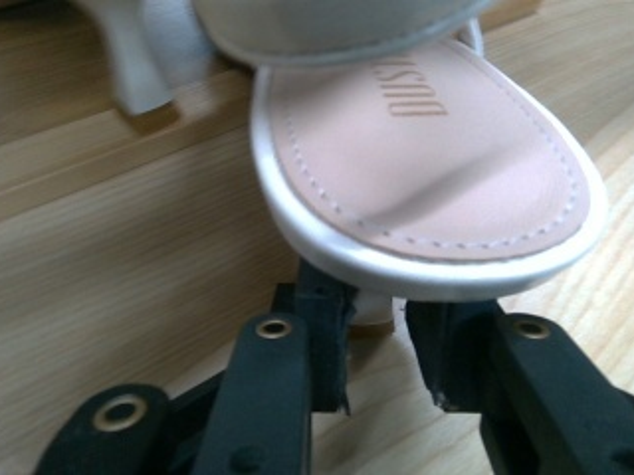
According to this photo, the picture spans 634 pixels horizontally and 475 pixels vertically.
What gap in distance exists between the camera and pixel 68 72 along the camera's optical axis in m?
0.165

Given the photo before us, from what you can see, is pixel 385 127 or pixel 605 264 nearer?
pixel 385 127

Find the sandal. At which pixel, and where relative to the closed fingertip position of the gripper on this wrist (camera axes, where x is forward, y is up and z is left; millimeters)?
(426, 157), offset (-34, 22, -7)

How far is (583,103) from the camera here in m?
0.179

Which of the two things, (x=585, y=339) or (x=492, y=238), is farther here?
(x=585, y=339)

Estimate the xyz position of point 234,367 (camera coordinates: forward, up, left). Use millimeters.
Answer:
(63, -19, 12)

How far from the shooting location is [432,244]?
66mm

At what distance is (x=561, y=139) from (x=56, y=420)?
127 millimetres

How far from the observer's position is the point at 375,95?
9.1 centimetres

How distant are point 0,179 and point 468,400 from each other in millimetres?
141

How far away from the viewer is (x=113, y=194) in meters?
0.139

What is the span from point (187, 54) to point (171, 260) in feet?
0.299

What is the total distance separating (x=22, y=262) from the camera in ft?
0.408

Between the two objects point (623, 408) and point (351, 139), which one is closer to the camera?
point (623, 408)

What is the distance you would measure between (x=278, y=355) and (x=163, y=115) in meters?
0.110

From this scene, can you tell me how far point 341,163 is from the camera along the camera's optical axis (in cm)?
7.8

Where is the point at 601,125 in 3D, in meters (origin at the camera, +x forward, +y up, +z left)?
(0.172, 0.046, -0.117)

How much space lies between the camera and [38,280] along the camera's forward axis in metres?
0.121
